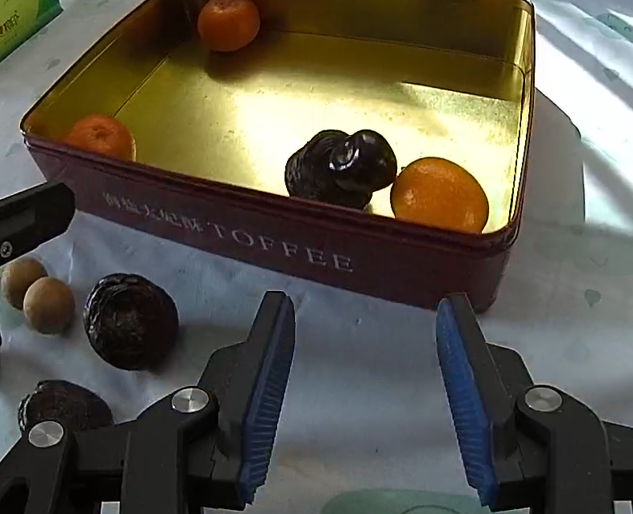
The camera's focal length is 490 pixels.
Q: Checking: how far is point (341,133) from my camera right now?
A: 20.5 centimetres.
Q: What depth does the camera see point (591,432) at?
A: 6.7 centimetres.
Q: What's the distance from my viewpoint to point (491,134)?
A: 23.8 centimetres.
